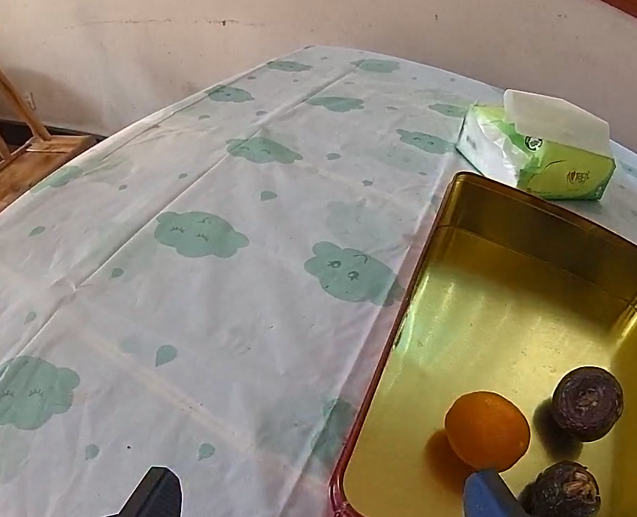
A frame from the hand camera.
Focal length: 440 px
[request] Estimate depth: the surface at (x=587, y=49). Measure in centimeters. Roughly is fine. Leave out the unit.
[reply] 65
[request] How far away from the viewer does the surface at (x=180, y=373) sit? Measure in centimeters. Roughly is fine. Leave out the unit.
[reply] 20
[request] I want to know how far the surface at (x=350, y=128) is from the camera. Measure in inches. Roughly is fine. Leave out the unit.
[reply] 17
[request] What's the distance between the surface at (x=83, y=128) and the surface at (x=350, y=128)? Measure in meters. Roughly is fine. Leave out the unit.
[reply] 1.49
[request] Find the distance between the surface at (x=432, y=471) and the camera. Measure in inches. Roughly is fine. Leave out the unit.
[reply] 7
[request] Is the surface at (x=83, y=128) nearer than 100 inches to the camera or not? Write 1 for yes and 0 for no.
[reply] 1
